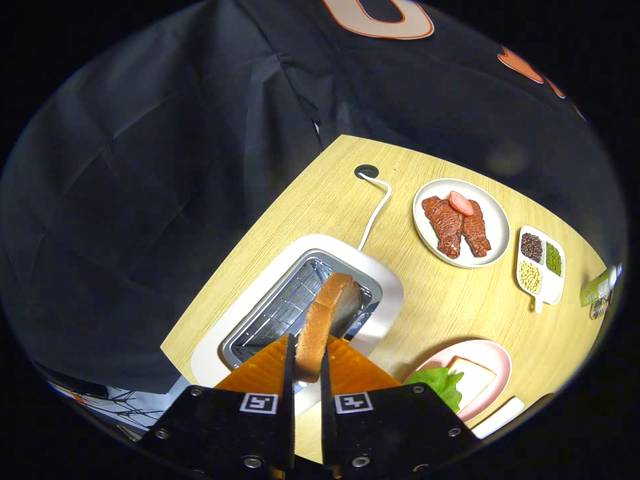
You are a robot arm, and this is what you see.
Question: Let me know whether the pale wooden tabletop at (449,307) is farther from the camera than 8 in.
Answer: Yes

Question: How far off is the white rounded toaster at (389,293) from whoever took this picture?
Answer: 6.3 in

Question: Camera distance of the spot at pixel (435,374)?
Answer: 8.0 in

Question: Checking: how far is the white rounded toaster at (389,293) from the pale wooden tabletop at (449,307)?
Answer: 8.2 in

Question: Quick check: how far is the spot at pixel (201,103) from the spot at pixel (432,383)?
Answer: 40.2 in

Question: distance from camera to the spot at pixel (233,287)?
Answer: 15.3 in

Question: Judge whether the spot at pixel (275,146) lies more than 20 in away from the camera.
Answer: Yes

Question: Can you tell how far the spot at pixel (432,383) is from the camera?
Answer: 7.6 in

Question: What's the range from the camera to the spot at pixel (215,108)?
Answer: 23.6 in

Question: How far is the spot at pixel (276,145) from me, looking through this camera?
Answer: 33.2 in

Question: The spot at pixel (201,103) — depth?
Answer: 21.4 in

